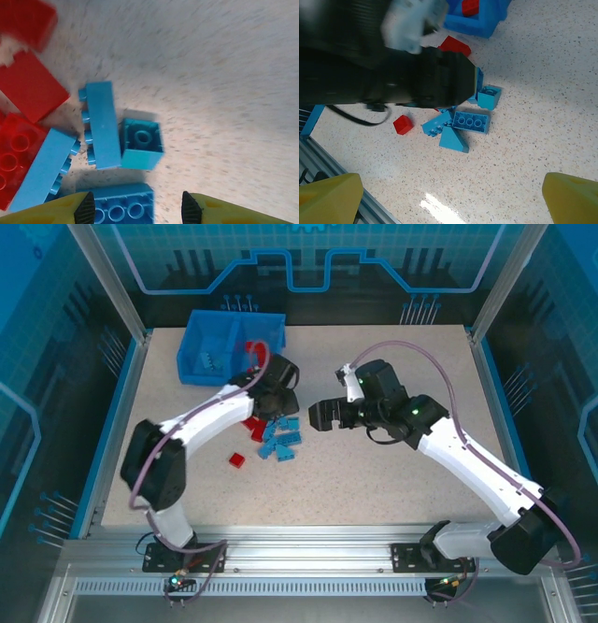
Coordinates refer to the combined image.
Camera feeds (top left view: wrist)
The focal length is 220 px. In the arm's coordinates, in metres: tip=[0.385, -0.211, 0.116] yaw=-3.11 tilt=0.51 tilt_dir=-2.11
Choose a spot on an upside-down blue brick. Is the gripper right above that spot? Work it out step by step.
Upside-down blue brick: at (119, 208)
Spot straight below the gripper: (112, 165)
Gap right in the image ≈ 0.008 m
Gap up in the image ≈ -0.039 m
Image right, in the arm's axes = (cos(yaw), sin(yaw)) = (cos(-3.11), sin(-3.11)) = (-1.000, -0.032)
Image up, in the arm's axes = (-sin(yaw), cos(yaw)) = (0.032, -1.000)
Move = gap right · image right + gap up · image up = 0.008 · (-1.000, -0.032) + (-0.039) · (0.032, -1.000) = (-0.009, 0.039) m
New position = tip + move = (0.385, -0.211) + (-0.009, 0.039) = (0.376, -0.172) m
Length of the move = √((-0.009)² + 0.039²) = 0.040 m
Lined up (within 0.02 m)? 0.040 ≥ 0.02, so no
